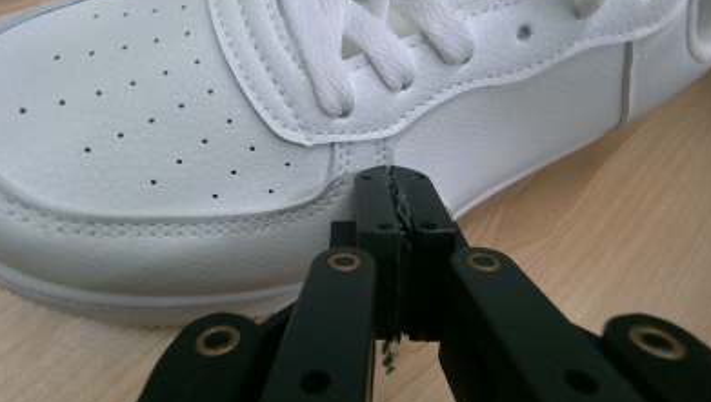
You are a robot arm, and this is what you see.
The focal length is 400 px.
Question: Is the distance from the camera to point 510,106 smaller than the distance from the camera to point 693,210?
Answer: yes

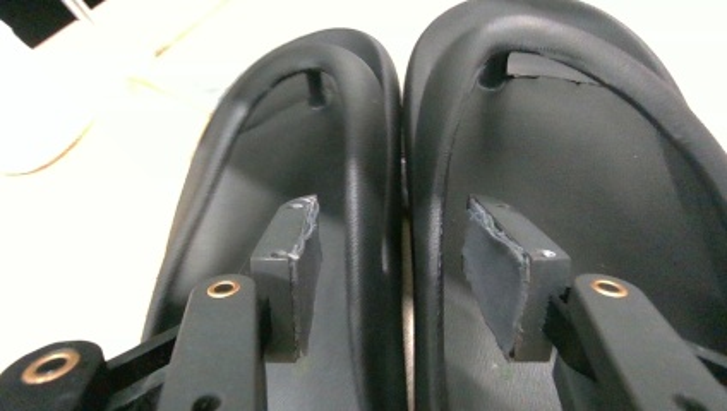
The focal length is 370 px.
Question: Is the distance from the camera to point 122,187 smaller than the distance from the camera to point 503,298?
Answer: no

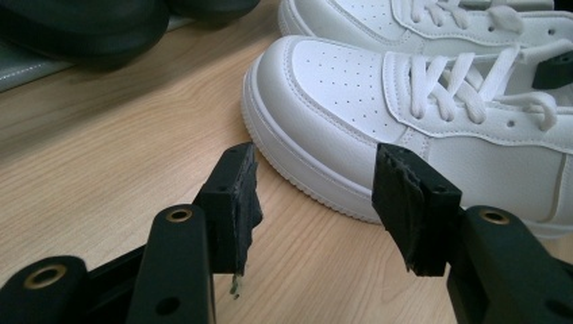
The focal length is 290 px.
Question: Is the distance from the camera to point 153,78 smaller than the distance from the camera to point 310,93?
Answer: no

